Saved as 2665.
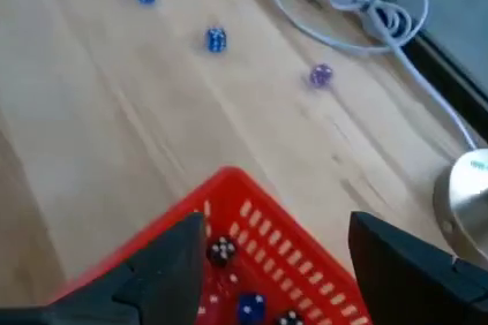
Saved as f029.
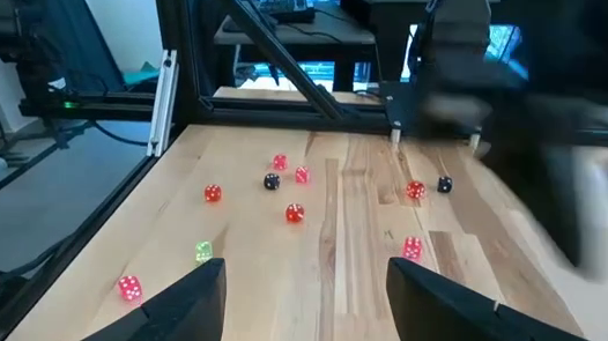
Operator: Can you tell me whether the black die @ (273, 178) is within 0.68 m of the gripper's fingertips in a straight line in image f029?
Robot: yes
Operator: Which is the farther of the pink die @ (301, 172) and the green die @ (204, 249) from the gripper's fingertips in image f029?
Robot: pink die
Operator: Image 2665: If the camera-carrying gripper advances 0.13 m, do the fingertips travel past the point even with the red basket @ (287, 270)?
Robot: yes
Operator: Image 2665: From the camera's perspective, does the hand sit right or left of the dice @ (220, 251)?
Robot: right
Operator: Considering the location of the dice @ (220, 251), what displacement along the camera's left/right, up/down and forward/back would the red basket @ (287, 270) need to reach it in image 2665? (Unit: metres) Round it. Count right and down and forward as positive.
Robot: (-0.04, -0.01, +0.01)
